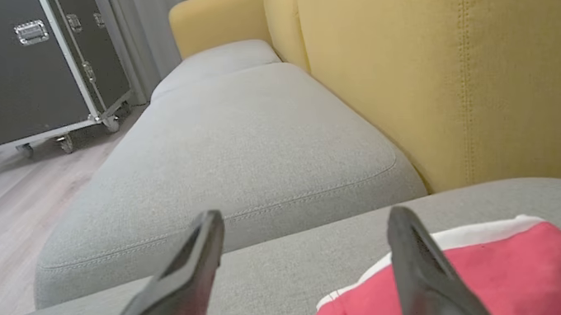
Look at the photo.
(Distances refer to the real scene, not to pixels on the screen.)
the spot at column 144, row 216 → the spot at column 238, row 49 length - 1.82 metres
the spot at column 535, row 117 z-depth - 0.46 metres
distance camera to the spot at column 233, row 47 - 2.37 metres
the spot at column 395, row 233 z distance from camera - 0.10 metres
